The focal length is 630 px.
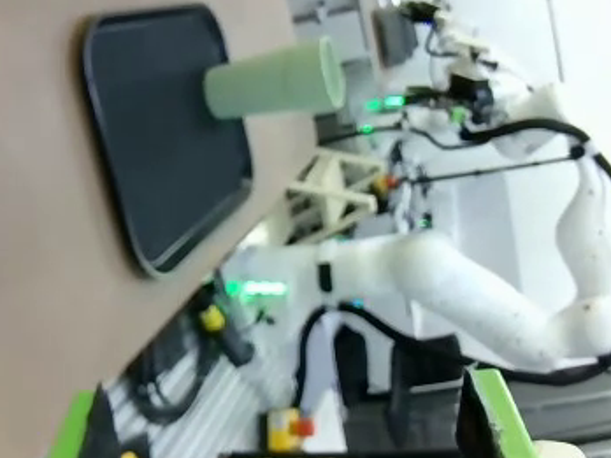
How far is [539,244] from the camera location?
11.018 ft

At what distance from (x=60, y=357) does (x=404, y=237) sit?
77.2 cm

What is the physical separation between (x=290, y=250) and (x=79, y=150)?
2.242ft

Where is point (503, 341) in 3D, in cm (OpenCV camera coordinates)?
(35.7, 20.3, 109.9)

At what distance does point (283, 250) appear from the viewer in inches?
46.81

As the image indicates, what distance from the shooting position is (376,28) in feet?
7.984

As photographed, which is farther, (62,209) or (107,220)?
(107,220)

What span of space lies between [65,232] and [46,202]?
0.113ft

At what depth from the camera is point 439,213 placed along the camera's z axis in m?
2.850

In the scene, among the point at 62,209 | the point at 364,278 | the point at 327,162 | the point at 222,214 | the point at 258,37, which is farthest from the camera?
the point at 327,162

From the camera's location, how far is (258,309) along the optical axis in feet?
3.884

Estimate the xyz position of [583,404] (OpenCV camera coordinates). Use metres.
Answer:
(2.065, 1.296, 4.284)

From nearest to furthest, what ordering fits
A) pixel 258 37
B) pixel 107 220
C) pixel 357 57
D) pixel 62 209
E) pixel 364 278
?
1. pixel 62 209
2. pixel 107 220
3. pixel 258 37
4. pixel 364 278
5. pixel 357 57

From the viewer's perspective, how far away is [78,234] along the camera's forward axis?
0.520m

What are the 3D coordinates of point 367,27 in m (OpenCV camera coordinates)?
(0.253, -0.782, 2.386)

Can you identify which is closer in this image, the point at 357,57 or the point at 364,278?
the point at 364,278

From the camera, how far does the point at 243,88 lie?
29.82 inches

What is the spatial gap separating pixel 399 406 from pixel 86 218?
10.050 feet

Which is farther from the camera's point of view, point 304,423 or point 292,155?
point 304,423

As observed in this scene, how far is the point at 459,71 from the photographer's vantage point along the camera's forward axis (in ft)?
3.580

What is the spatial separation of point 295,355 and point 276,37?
2.387ft

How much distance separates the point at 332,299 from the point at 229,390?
25.5 centimetres

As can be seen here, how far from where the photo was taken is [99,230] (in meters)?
0.551
